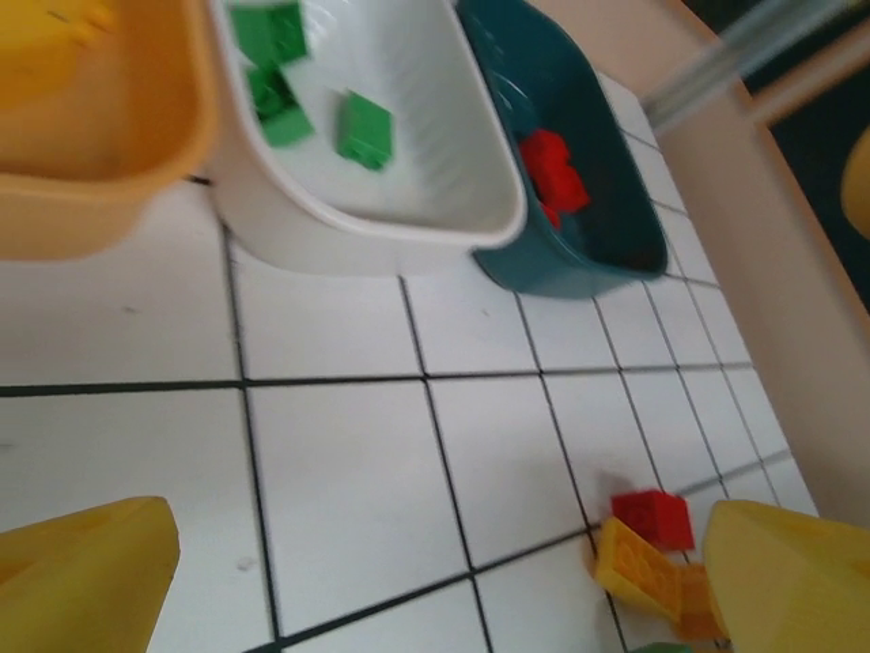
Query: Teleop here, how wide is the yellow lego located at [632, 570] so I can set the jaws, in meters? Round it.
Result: approx. 0.04 m
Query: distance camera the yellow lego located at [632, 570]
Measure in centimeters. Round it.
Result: approx. 30 cm
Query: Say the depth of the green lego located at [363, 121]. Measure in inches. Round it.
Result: approx. 12 in
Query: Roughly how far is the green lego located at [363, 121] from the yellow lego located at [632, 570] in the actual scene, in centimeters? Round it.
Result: approx. 30 cm
